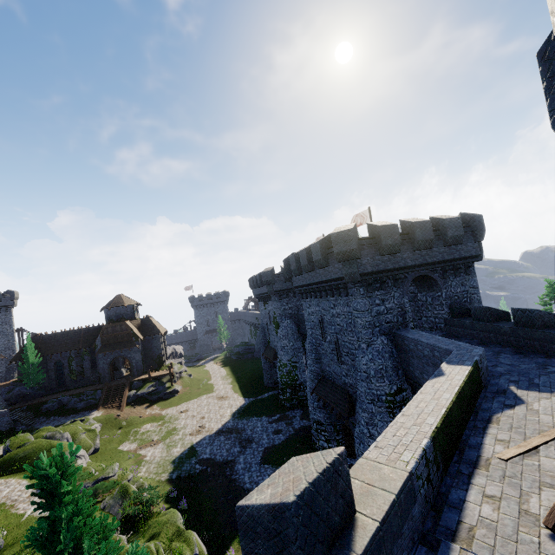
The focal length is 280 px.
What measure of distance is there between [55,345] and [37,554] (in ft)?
126

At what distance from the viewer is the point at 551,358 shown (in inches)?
456

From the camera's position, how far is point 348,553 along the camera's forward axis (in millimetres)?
3635

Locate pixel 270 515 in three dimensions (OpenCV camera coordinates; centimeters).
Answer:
(-8, 307, 358)

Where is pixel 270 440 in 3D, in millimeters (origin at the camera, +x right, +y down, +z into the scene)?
(-714, 15840, 26891)

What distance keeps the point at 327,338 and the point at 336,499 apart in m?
18.3

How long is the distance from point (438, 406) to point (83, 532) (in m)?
8.42

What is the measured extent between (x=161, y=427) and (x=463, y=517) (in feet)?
117

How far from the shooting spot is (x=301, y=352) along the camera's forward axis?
3575 centimetres

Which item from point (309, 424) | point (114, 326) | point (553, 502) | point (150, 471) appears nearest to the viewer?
point (553, 502)

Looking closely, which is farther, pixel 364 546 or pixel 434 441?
pixel 434 441

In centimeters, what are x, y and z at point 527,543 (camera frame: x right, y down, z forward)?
(397, 422, 440)

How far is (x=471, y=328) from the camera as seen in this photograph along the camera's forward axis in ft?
53.6

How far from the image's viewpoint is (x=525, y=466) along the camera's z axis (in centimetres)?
598

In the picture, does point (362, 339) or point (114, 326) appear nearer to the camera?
point (362, 339)

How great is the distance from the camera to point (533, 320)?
41.1ft

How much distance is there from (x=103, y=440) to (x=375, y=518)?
37996 millimetres

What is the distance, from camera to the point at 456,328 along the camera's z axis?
57.9 ft

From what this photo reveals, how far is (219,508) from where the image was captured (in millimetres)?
19109

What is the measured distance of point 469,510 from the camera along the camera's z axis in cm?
516

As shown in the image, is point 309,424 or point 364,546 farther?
point 309,424

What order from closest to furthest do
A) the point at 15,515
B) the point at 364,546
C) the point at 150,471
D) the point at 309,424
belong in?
1. the point at 364,546
2. the point at 15,515
3. the point at 150,471
4. the point at 309,424

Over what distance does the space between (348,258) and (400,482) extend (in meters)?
12.8
